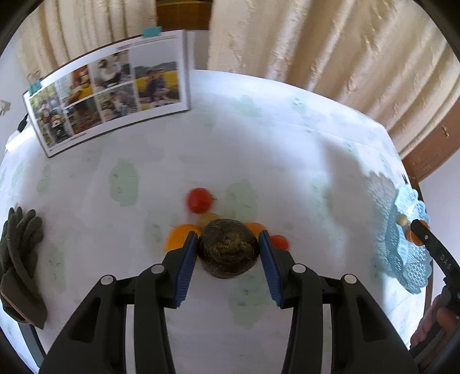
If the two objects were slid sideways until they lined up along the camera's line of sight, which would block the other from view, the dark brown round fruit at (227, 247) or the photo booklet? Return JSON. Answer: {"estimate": "the dark brown round fruit"}
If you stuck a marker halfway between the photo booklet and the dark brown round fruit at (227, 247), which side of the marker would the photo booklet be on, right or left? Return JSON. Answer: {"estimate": "left"}
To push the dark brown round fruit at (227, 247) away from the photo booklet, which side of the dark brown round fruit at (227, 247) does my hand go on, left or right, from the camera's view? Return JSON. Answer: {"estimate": "left"}
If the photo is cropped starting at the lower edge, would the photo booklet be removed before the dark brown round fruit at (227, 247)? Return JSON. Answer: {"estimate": "no"}
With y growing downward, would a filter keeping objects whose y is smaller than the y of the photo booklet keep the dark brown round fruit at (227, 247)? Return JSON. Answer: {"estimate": "no"}
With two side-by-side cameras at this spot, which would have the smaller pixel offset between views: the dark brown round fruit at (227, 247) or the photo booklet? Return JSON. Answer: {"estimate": "the photo booklet"}
